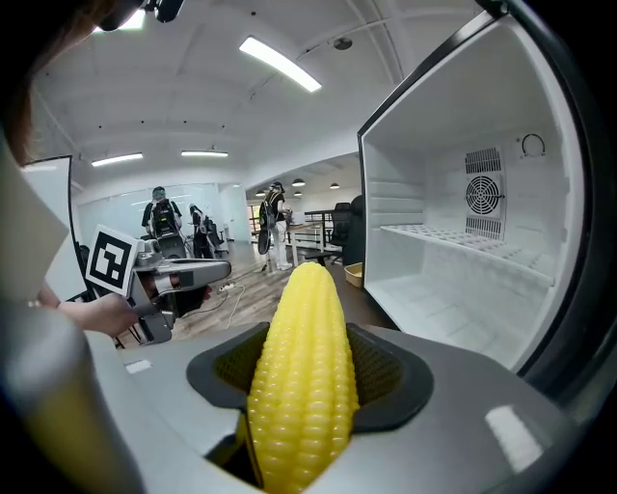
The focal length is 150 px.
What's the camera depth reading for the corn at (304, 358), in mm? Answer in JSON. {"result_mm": 77}
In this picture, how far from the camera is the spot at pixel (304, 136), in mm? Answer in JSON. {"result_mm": 2937}
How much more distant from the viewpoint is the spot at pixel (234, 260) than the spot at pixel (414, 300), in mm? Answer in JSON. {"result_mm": 3301}
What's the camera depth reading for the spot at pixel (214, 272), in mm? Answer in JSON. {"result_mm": 184}
